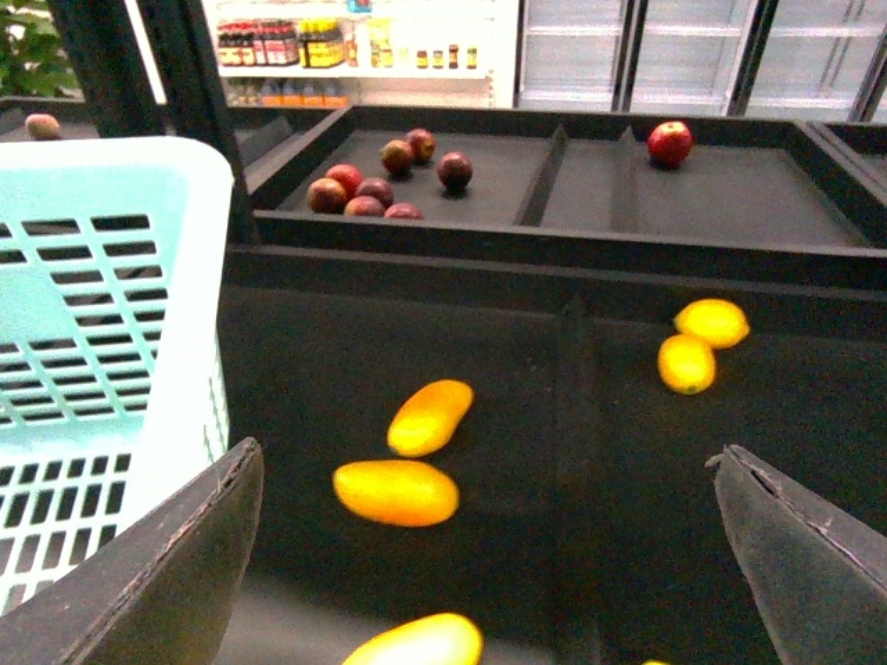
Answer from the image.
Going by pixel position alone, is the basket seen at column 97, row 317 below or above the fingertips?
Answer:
Above
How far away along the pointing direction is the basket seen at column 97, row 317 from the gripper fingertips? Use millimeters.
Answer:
213 mm
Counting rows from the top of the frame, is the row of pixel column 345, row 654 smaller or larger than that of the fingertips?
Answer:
Larger
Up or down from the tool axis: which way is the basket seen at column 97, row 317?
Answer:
Down
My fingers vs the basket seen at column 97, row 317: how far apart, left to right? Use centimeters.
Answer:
Left by 21.6 cm
